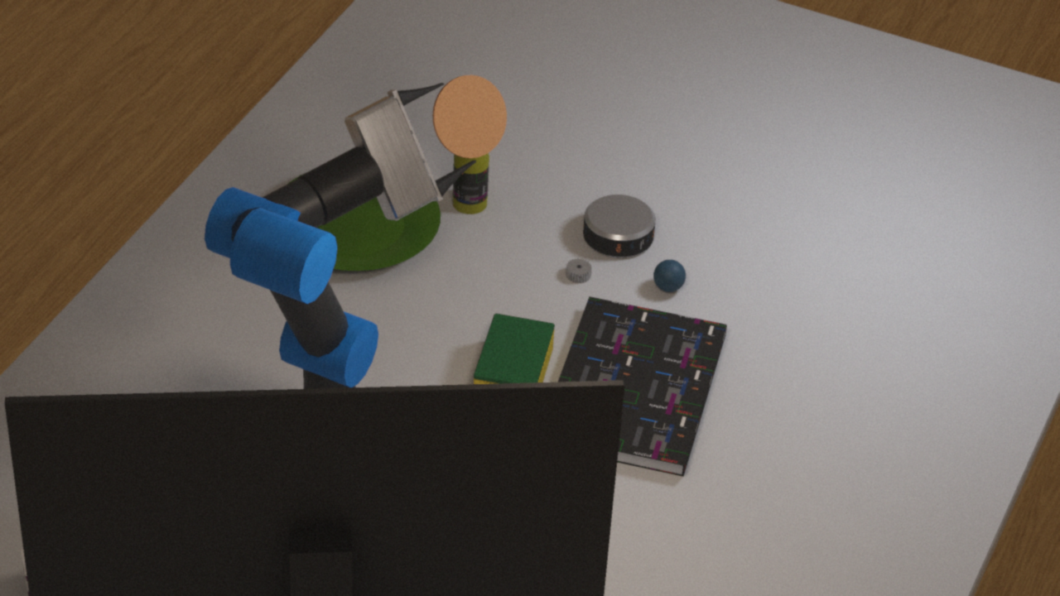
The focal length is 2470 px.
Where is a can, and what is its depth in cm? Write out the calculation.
Position in the image: (619, 226)
Edge pixels: (584, 223), (654, 229)
Apparent size = √((654 − 584)² + (229 − 223)²) = 70 px
Actual size ≈ 8.3 cm
Depth = focal length × actual size ÷ apparent size = 2470 × 8.3 ÷ 70 = 292.9 cm
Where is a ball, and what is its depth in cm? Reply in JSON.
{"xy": [669, 276], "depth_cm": 285.7}
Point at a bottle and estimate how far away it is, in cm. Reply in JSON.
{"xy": [471, 185], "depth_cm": 294.5}
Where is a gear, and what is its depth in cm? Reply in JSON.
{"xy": [578, 271], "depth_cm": 288.3}
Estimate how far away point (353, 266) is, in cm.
286.7
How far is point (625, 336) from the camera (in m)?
2.80
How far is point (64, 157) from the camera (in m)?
4.49
